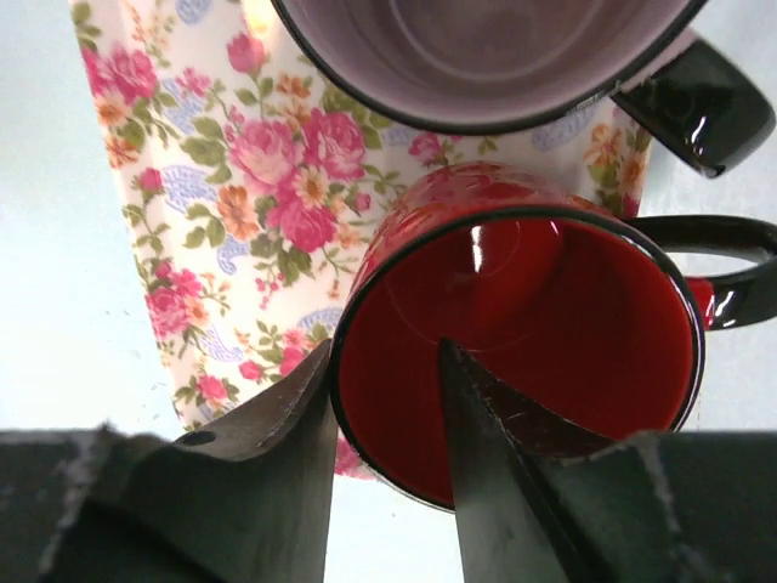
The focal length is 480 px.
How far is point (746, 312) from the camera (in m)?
0.11
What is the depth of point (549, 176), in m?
0.18
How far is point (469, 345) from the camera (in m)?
0.18
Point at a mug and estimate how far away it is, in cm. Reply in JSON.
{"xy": [567, 296], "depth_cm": 16.1}
